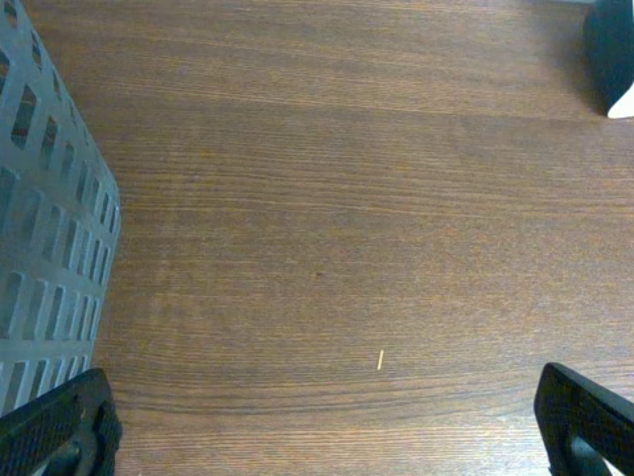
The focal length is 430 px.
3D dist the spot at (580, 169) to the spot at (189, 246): 14.7 in.
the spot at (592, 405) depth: 3.0 in.
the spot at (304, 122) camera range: 15.8 in.
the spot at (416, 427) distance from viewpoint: 13.3 in.
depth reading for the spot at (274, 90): 16.0 in.
